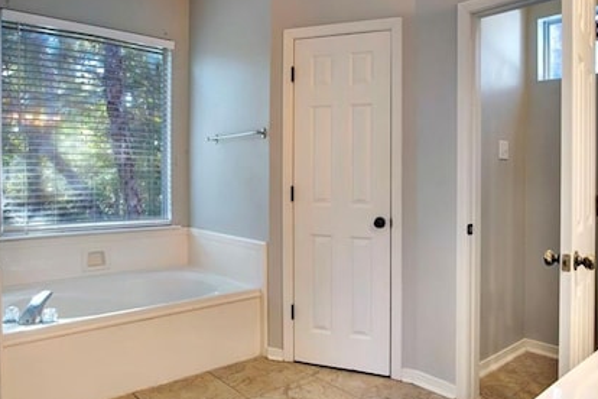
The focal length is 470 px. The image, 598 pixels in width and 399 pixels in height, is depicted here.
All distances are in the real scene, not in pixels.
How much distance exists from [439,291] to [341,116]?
3.65 feet

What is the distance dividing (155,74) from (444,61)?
2242mm

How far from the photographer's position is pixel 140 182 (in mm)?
3602

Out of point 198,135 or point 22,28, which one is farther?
point 198,135

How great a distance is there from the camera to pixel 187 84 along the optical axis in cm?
375

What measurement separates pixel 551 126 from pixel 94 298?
123 inches

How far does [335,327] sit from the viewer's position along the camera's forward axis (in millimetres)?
2805

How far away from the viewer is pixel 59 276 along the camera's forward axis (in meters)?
3.20

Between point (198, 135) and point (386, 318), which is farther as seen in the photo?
point (198, 135)

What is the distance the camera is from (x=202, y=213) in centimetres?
363

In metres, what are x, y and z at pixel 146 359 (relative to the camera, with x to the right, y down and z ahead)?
(-0.81, 0.85, 2.59)

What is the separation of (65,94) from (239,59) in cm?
118

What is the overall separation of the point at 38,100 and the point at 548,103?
3.27m

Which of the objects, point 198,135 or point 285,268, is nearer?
point 285,268

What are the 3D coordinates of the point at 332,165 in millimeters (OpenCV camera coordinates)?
(203, -201, 2774)

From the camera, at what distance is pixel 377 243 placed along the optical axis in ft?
8.75

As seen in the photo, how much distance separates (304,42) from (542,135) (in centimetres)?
161

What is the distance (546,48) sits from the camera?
2.96 metres

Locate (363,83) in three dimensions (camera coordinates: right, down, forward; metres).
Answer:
(0.37, -0.66, 2.66)

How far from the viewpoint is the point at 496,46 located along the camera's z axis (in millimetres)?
2716

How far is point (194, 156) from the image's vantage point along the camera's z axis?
3710mm
